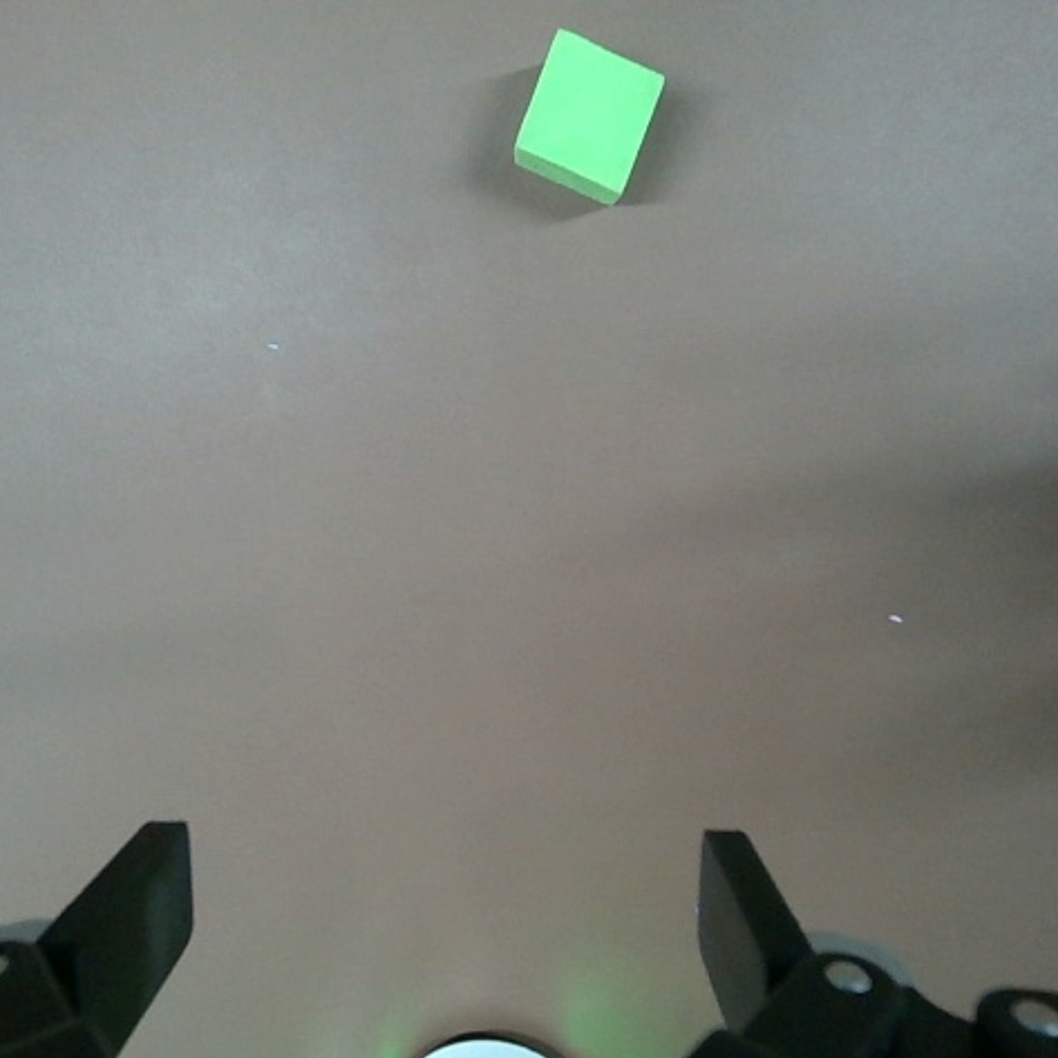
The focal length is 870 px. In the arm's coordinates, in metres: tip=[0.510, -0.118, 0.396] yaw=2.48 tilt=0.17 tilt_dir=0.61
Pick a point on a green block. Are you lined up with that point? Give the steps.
Green block: at (591, 110)
Going straight down, the gripper lands at: (515, 487)
Offset right in the image ≈ 0.045 m
Offset up in the image ≈ 0.205 m
Image right, in the arm's axes = (cos(yaw), sin(yaw)) = (cos(2.48), sin(2.48)) = (-0.789, 0.614)
Image up, in the arm's axes = (-sin(yaw), cos(yaw)) = (-0.614, -0.789)
Move = offset right × image right + offset up × image up = 0.045 × (-0.789, 0.614) + 0.205 × (-0.614, -0.789) = (-0.161, -0.134) m
New position = tip + move = (0.510, -0.118) + (-0.161, -0.134) = (0.349, -0.252) m
Distance to move = √((-0.161)² + (-0.134)²) = 0.209 m
Lined up (within 0.02 m)? 0.209 ≥ 0.02, so no
